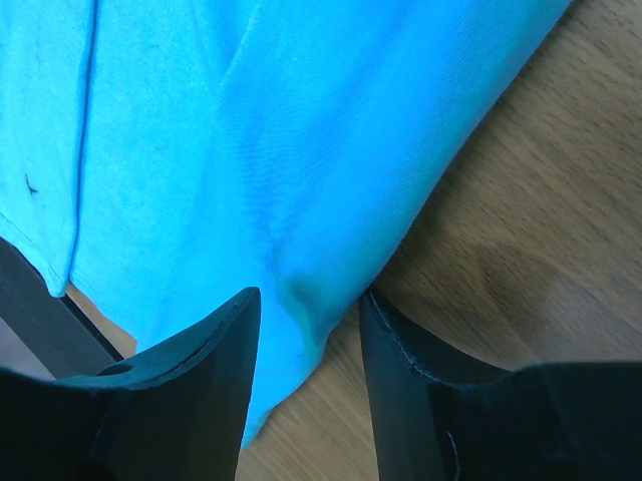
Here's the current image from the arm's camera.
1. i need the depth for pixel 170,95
Roughly 158 millimeters.
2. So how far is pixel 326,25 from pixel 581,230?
Around 88 millimeters, point to point.
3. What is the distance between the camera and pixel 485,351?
It's about 133 millimeters away.
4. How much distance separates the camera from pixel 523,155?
That's 102 millimeters.
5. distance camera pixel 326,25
Depth: 108 millimeters.
